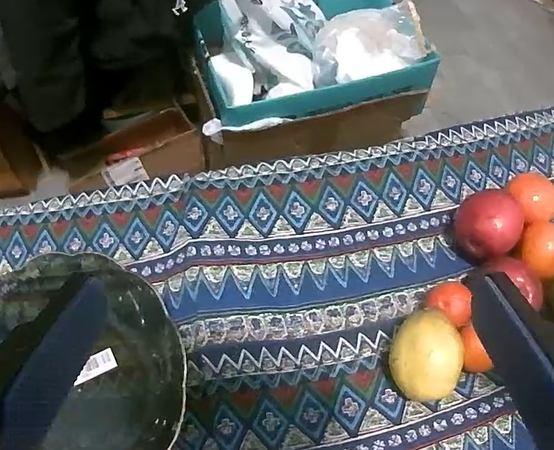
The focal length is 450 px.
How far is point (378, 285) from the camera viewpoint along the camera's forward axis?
1.390 feet

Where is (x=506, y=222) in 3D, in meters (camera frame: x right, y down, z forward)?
(0.218, 0.005, 0.385)

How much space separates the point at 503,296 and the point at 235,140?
1.811ft

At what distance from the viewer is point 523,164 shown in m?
0.491

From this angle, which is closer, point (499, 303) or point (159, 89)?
point (499, 303)

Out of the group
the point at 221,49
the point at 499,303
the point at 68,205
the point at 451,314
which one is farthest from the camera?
the point at 221,49

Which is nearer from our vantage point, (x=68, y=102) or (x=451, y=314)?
(x=451, y=314)

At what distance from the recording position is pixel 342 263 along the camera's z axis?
0.435 m

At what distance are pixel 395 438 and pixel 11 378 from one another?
0.340 meters

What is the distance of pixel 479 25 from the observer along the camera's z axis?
1298 millimetres

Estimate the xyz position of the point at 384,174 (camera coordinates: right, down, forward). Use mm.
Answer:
(117, -53, 470)

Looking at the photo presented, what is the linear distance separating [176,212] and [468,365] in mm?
319

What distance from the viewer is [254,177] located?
46.5 cm

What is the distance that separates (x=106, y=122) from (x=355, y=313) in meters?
0.709

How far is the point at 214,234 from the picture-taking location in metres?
0.425

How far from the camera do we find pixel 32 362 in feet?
0.262

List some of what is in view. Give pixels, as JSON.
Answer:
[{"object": "empty glass bowl", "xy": [75, 381]}]

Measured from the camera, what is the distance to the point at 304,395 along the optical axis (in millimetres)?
355
